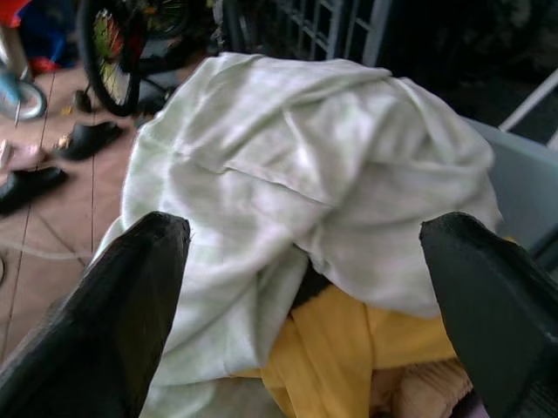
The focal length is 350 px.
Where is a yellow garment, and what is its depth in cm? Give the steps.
Pixel: (334, 339)
Edge pixels: (308, 301), (370, 391)
Size in pixels = √((370 - 308)² + (391 - 301)²) = 109 px
Actual size ≈ 6.2 cm
Distance from the camera = focal length × actual size / size in pixels = 350 × 6.2 / 109 = 19.9 cm
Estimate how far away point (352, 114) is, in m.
0.213
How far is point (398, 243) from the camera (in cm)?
20.8
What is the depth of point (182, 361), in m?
0.189
